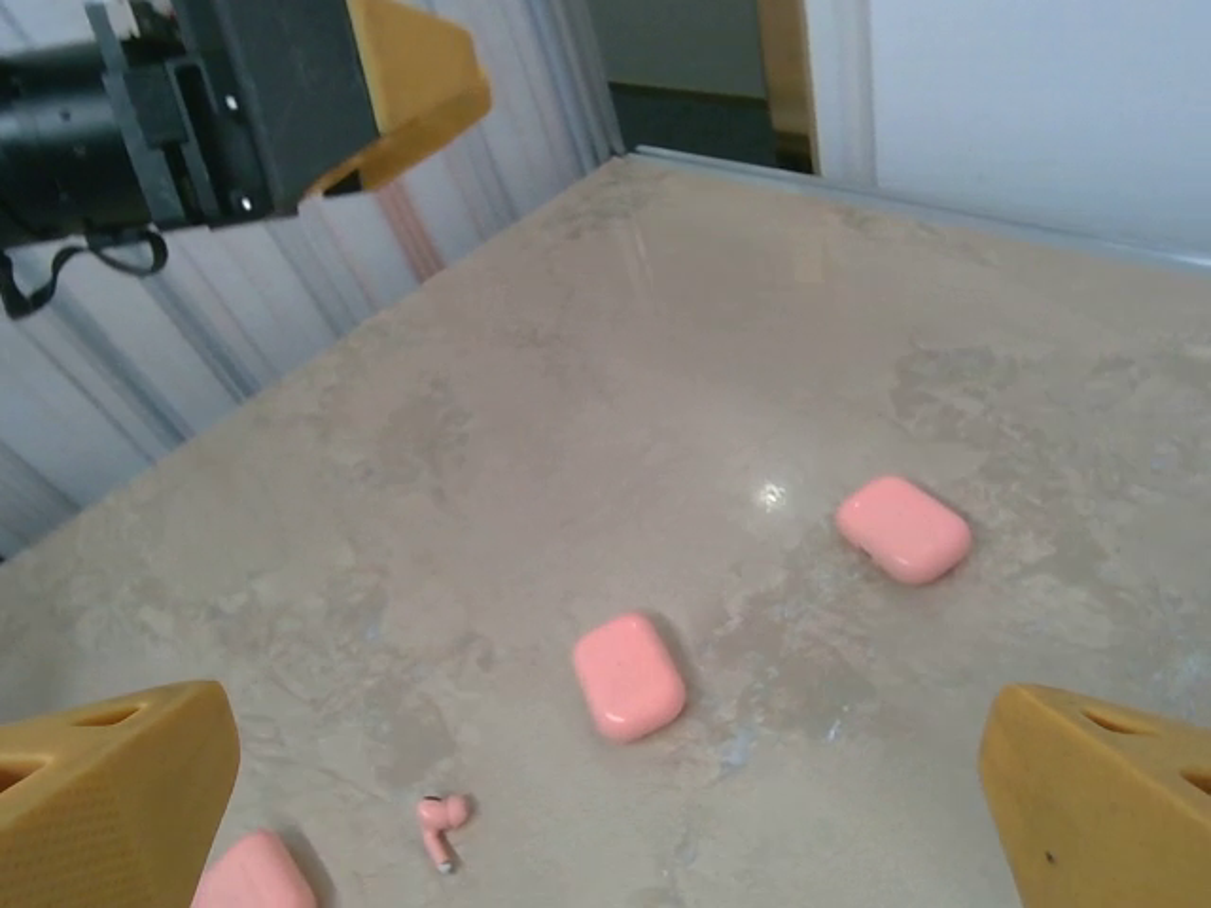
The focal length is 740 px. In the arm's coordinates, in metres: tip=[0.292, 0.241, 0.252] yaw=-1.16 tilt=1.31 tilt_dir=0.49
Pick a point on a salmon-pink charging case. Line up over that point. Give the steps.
Salmon-pink charging case: pixel (914, 538)
Where the gripper would land: below the image
Error right in the image ~ 0.085 m
Error up in the image ~ 0.189 m
Image right, in the arm's axes = (cos(yaw), sin(yaw)) = (cos(-1.16), sin(-1.16)) = (0.399, -0.917)
Image up, in the arm's axes = (-sin(yaw), cos(yaw)) = (0.917, 0.399)
Move = error right * image right + error up * image up = 0.085 * (0.399, -0.917) + 0.189 * (0.917, 0.399) = (0.207, -0.003) m
Goal = tip + move = (0.292, 0.241) + (0.207, -0.003) = (0.499, 0.238) m
Distance to move = sqrt(0.207**2 + (-0.003)**2) = 0.207 m
Lined up before the move (within 0.02 m)? 0.207 >= 0.02, so no
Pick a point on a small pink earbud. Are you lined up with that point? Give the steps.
Small pink earbud: pixel (439, 814)
Where the gripper would land: below the image
Error right in the image ~ -0.149 m
Error up in the image ~ 0.093 m
Image right, in the arm's axes = (cos(yaw), sin(yaw)) = (cos(-1.16), sin(-1.16)) = (0.399, -0.917)
Image up, in the arm's axes = (-sin(yaw), cos(yaw)) = (0.917, 0.399)
Move = error right * image right + error up * image up = -0.149 * (0.399, -0.917) + 0.093 * (0.917, 0.399) = (0.026, 0.174) m
Goal = tip + move = (0.292, 0.241) + (0.026, 0.174) = (0.318, 0.415) m
Distance to move = sqrt(0.026**2 + 0.174**2) = 0.176 m
Lined up (within 0.02 m)? 0.176 >= 0.02, so no
